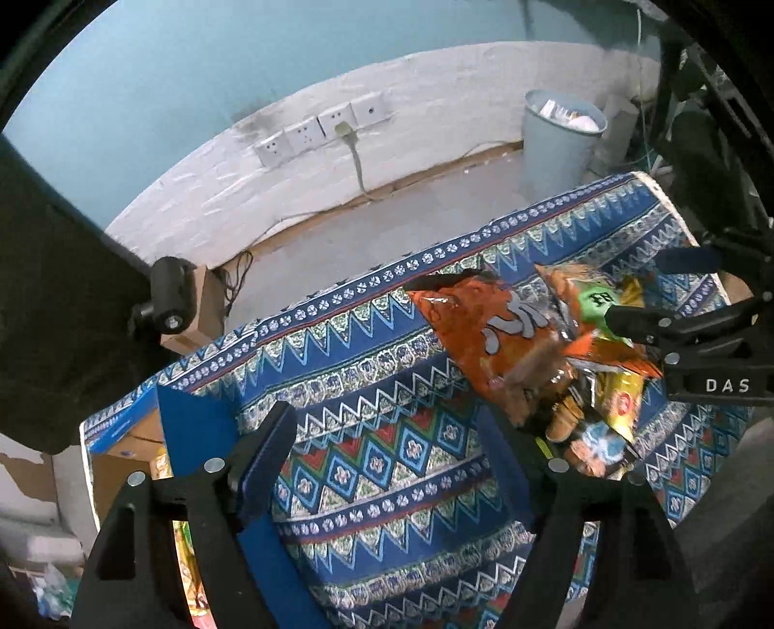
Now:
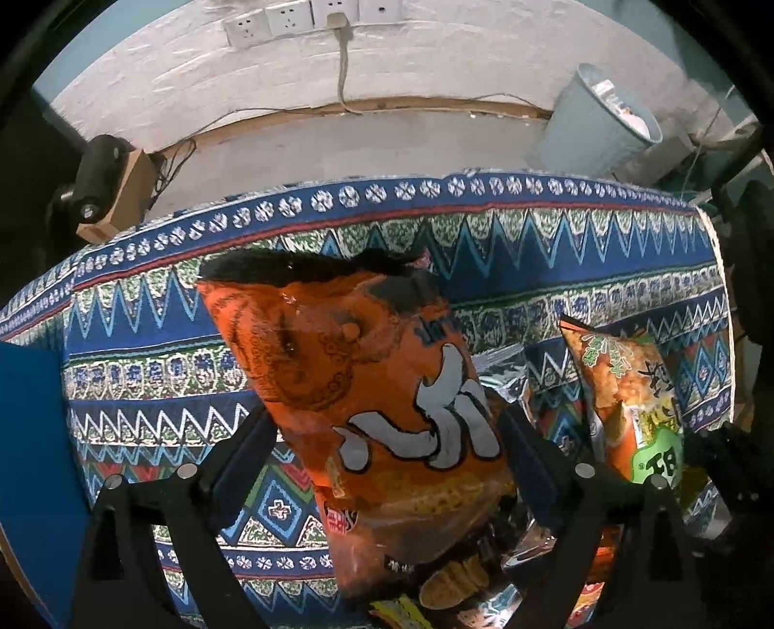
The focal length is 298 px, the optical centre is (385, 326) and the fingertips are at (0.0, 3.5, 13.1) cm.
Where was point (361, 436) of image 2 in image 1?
[492, 330]
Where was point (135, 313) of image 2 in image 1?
[325, 345]
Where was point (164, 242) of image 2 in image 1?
[339, 298]
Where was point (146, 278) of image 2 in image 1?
[331, 322]
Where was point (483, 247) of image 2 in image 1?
[509, 257]
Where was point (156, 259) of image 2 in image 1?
[336, 309]
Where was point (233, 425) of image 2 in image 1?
[412, 387]
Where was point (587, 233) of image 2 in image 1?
[559, 229]
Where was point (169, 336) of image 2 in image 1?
[356, 351]
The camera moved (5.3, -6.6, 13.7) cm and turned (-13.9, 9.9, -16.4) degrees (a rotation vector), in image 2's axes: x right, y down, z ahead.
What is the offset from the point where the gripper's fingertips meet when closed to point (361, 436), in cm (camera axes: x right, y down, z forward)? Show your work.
In image 1: (492, 330)
Lens distortion: small
Without the rotation = (492, 330) rotated by (13.9, -9.9, 16.4) degrees = (443, 281)
Shift in y = 281 - 436 = -155 px
Pixels from centre = 281 - 326 = -45 px
Depth = (focal length × move down - pixels from centre × move ahead) / shift = (298 × (-6.6) - (-45) × 13.7) / (-155) = (-1966.8 - (-616.5)) / (-155) = -1350.3 / (-155) = 8.7 cm
Right of the camera ≈ -0.7 cm
Down from the camera ≈ 3.4 cm
From the fingertips = (right, down, depth) - fingertips = (-0.7, 3.4, 8.7) - (0.0, 3.5, 13.1) = (-0.7, -0.1, -4.4) cm
If I closed now, would that point be between the fingertips? maybe
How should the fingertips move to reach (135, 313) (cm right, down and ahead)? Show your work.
In image 1: (325, 345)
Lens distortion: too large to triangulate
Estimated depth ≈ 13.4 cm
Right of the camera ≈ -15.3 cm
Down from the camera ≈ -0.8 cm
From the fingertips = (right, down, depth) - fingertips = (-15.3, -0.8, 13.4) - (0.0, 3.5, 13.1) = (-15.3, -4.3, 0.3) cm
If I closed now, would that point be between the fingertips? no
